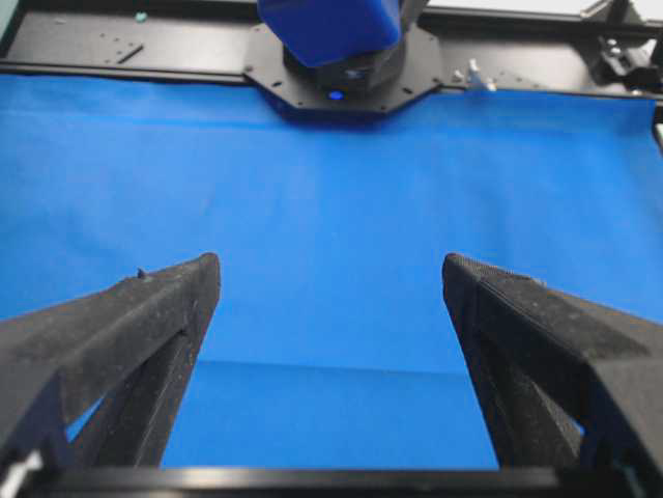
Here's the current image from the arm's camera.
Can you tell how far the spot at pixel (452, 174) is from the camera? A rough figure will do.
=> 594 millimetres.
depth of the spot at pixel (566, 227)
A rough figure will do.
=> 556 millimetres.
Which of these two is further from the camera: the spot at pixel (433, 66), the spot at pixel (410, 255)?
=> The spot at pixel (433, 66).
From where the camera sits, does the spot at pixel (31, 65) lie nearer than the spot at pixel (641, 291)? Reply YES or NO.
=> NO.
